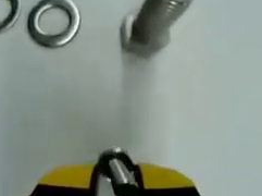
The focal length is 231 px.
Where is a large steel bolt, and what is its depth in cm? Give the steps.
Position in the image: (157, 11)
Endpoints: (142, 2), (175, 22)
Size in pixels = √((175 − 142)² + (22 − 2)²) = 39 px
Physical size ≈ 1.8 cm
Depth = focal length × physical size ÷ size in pixels = 231 × 1.8 ÷ 39 = 10.7 cm
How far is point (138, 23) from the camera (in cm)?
12.3
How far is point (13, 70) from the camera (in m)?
0.14
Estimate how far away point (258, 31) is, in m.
0.16
